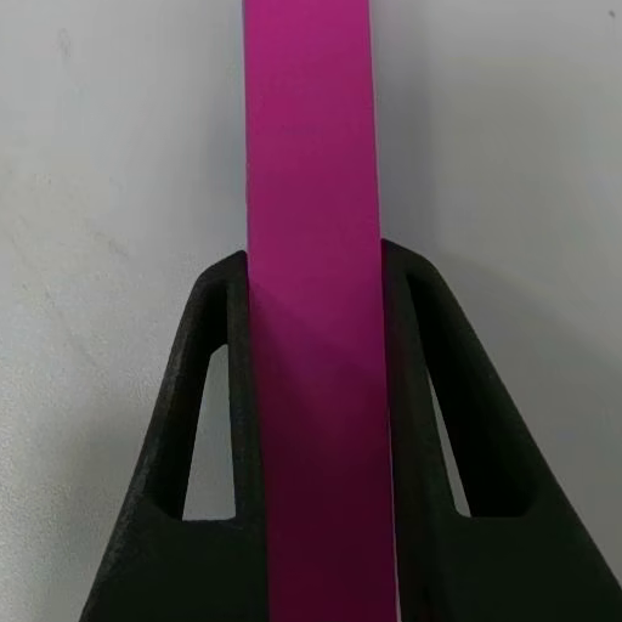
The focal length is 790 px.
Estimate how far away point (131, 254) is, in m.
0.131
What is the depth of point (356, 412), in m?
0.114
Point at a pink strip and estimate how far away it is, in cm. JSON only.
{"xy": [312, 165], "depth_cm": 11.8}
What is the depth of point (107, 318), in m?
0.129
